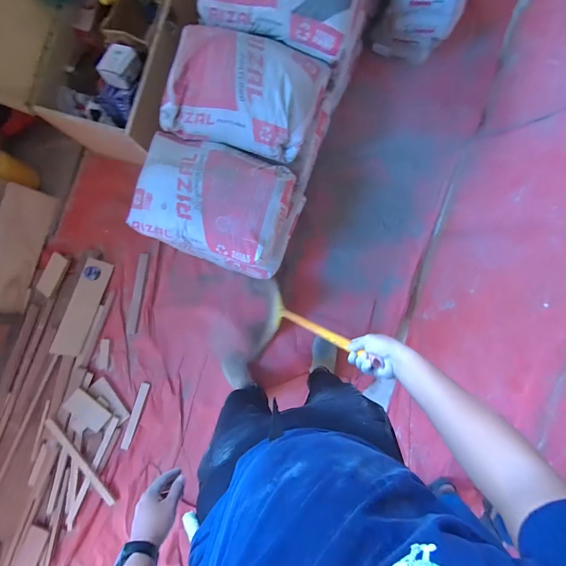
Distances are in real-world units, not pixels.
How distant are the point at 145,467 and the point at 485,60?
2.584 metres

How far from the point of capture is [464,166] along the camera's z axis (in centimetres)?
135.8

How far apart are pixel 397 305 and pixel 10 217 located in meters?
1.768

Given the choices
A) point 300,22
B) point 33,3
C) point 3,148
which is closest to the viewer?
point 300,22

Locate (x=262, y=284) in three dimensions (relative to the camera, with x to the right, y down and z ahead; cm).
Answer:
(-9.3, 0.8, 134.7)

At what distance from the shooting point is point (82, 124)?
115.5cm

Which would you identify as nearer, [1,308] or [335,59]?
[335,59]

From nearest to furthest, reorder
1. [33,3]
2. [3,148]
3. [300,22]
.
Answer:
1. [300,22]
2. [33,3]
3. [3,148]

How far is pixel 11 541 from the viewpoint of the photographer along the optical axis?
1436 millimetres

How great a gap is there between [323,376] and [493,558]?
1.015 metres

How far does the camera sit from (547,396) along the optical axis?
4.291 ft

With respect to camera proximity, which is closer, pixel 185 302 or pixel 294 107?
pixel 294 107

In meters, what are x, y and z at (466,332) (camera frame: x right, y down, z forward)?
(0.827, 0.223, 1.314)

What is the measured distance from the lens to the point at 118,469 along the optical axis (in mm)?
1427

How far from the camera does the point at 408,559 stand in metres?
0.218

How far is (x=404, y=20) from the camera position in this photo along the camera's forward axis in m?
1.168

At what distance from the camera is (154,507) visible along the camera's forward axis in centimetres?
51.5

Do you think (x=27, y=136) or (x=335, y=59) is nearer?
(x=335, y=59)

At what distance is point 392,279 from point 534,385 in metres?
0.786

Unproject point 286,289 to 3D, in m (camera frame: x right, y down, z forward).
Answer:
(0.019, 0.034, 1.414)

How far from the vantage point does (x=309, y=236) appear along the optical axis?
1415mm

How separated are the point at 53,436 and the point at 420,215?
2.058 meters

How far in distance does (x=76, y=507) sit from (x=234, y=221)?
1577 mm
